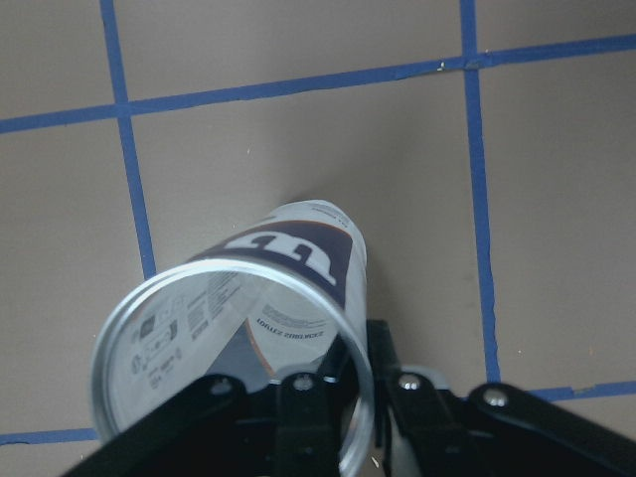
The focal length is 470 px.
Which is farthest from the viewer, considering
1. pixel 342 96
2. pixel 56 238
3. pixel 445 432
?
pixel 56 238

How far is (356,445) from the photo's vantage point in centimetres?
13.4

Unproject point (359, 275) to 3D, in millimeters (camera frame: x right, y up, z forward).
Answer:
(14, -17, 202)

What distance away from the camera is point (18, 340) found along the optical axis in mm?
352

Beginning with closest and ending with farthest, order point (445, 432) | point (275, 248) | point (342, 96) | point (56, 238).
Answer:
point (445, 432), point (275, 248), point (342, 96), point (56, 238)

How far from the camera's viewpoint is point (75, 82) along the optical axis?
12.88 inches

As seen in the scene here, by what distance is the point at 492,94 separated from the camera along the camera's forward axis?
314 mm

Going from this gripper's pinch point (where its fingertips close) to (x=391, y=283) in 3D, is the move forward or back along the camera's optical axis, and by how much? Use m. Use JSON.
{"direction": "forward", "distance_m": 0.173}

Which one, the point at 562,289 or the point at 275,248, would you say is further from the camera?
the point at 562,289

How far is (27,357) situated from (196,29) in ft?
0.90

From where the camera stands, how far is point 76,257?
342 mm

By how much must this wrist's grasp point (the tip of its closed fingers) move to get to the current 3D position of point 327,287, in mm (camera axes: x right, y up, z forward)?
(-11, 23, -19)

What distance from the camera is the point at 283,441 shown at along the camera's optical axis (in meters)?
0.09

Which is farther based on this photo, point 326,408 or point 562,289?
point 562,289

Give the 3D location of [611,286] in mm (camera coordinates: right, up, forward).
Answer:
(200, -35, 324)

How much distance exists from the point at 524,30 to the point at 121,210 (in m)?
0.30

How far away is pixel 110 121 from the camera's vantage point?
0.33 meters

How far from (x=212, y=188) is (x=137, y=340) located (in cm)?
18.3

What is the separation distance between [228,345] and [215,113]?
18.4 centimetres

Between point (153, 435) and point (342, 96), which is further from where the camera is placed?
point (342, 96)

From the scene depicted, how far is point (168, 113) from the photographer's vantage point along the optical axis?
32.6cm

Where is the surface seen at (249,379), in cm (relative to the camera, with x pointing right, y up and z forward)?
(-3.3, -6.1, 19.9)

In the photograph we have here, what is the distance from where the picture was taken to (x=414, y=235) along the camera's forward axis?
1.074 ft

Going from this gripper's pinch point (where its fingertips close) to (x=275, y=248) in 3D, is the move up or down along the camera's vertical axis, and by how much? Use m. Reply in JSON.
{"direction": "up", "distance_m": 0.035}

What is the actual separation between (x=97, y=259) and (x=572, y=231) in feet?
1.11

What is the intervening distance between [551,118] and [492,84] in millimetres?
46

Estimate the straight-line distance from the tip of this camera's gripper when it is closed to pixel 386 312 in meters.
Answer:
0.18
